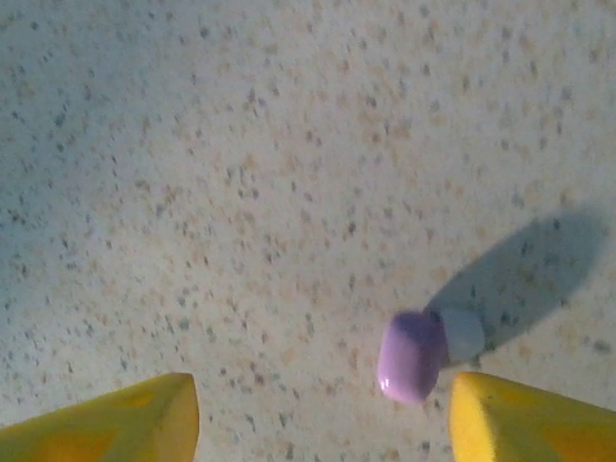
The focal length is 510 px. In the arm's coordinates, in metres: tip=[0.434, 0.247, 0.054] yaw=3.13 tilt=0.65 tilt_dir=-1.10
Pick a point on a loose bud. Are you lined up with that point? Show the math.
Loose bud: pixel (416, 353)
Going straight down, the gripper lands at: (373, 362)
Error right in the image: about 0.012 m
Error up in the image: about 0.003 m
Image right, in the arm's axes = (cos(yaw), sin(yaw)) = (cos(3.13), sin(3.13)) = (-1.000, 0.012)
Image up, in the arm's axes = (-sin(yaw), cos(yaw)) = (-0.012, -1.000)
Move = error right * image right + error up * image up = 0.012 * (-1.000, 0.012) + 0.003 * (-0.012, -1.000) = (-0.012, -0.003) m
Target = tip + move = (0.434, 0.247) + (-0.012, -0.003) = (0.422, 0.244) m
Distance to move = sqrt((-0.012)^2 + (-0.003)^2) = 0.012 m
Lined up (within 0.02 m)? 0.012 < 0.02, so yes
